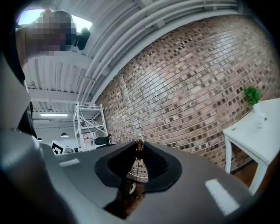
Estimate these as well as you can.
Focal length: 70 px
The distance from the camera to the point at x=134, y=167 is 38.9 inches.
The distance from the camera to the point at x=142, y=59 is 37.8 inches.
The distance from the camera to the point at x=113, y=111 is 52.1 inches.
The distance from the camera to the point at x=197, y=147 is 21.1 inches.
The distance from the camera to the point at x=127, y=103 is 43.7 inches.
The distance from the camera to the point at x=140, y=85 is 38.2 inches.
